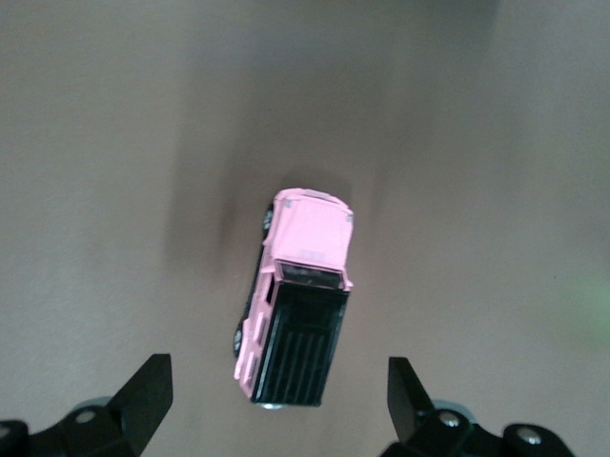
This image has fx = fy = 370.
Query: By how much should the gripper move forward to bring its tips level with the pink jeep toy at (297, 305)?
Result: Approx. 1.5 inches
